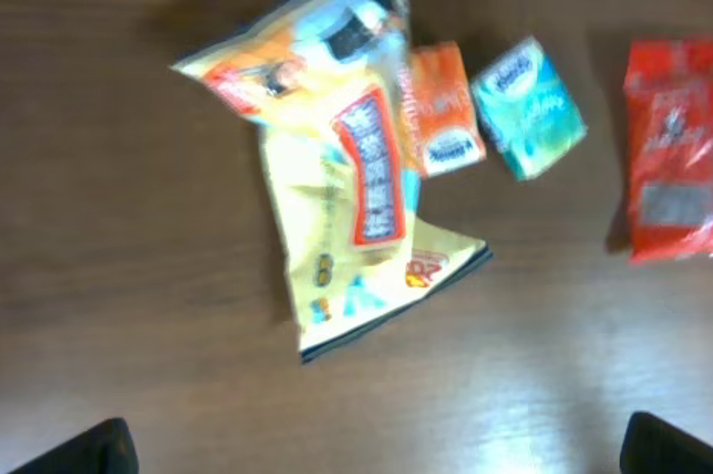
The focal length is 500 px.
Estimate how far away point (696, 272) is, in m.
0.408
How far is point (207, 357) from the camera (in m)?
0.339
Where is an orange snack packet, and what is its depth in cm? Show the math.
Location: (450, 149)
Edge pixels: (424, 48), (455, 168)
Apparent span = √((455 − 424)² + (168 − 48)²) = 124 px
True span ≈ 7.7 cm
Distance = focal length × true span ÷ apparent span = 500 × 7.7 ÷ 124 = 31.0 cm
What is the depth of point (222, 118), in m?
0.316
